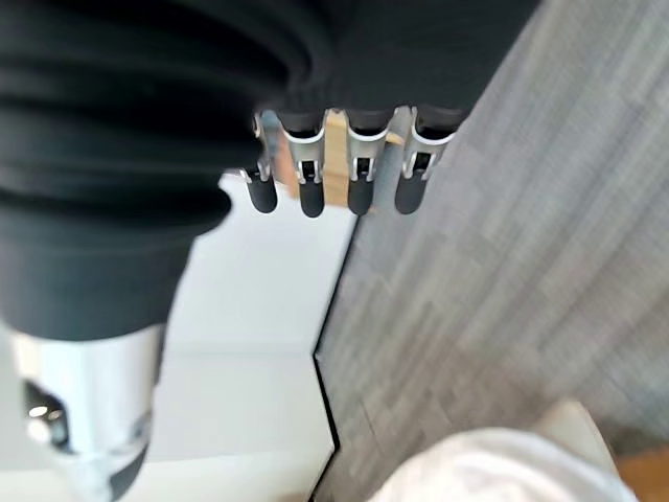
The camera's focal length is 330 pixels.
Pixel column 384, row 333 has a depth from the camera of 1163 millimetres.
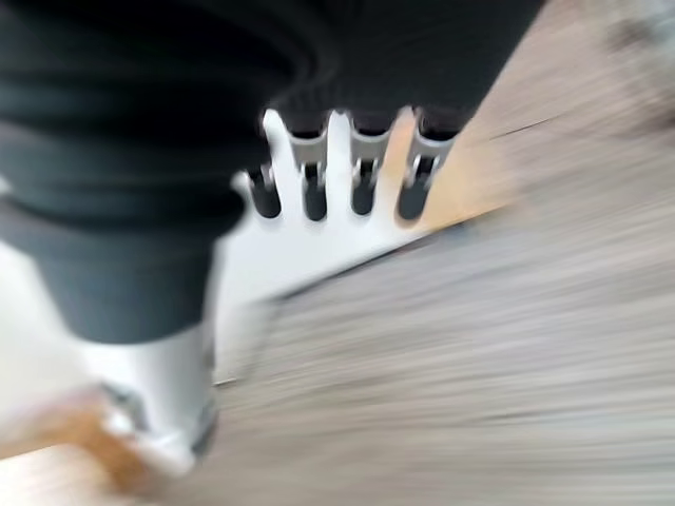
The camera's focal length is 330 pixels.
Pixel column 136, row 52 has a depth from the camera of 45 millimetres.
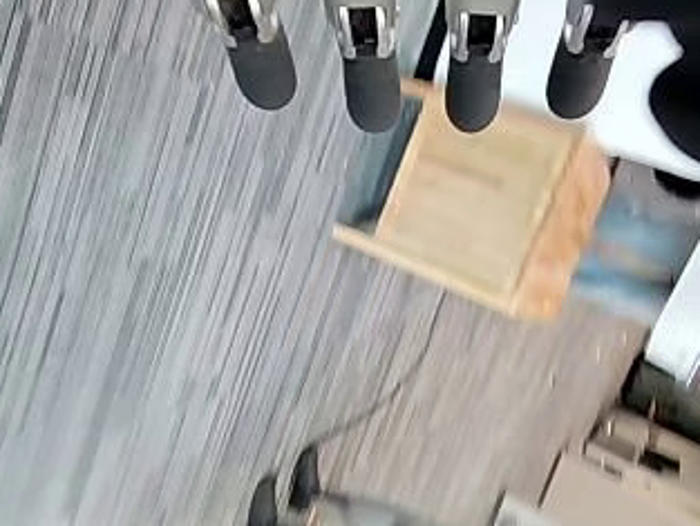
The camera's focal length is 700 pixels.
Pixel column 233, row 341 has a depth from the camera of 1097 millimetres.
